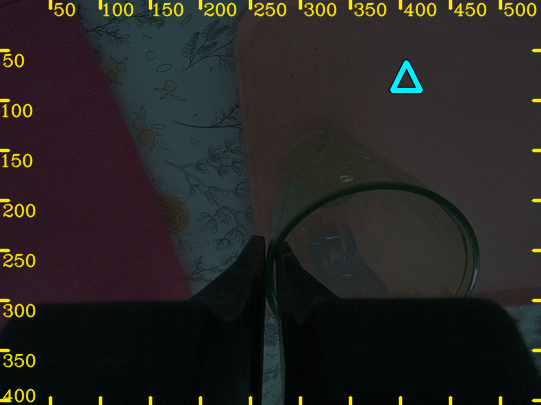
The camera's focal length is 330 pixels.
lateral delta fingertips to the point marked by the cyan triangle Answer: Right: 93 mm.
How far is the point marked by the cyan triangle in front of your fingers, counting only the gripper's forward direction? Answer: About 134 mm.
